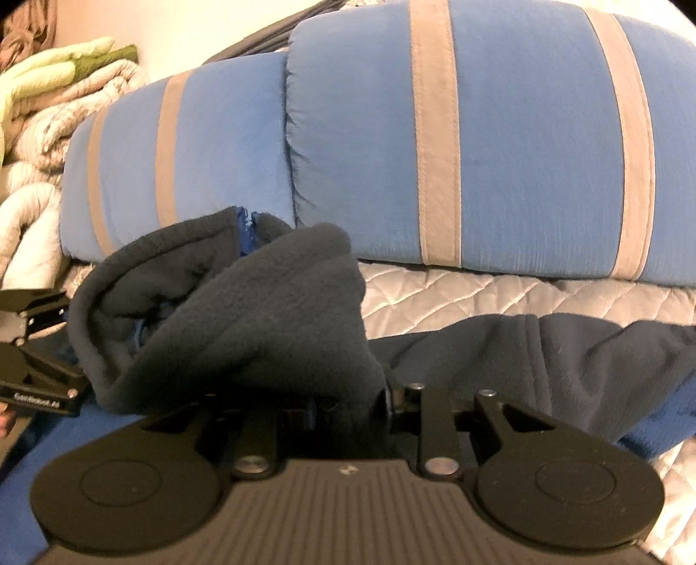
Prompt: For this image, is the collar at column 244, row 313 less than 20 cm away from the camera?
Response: Yep

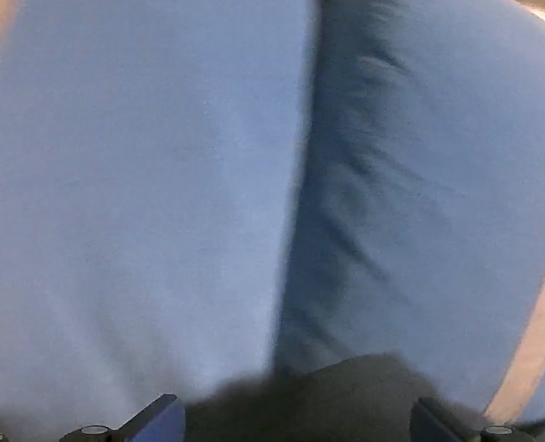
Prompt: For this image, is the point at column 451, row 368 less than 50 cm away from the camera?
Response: Yep

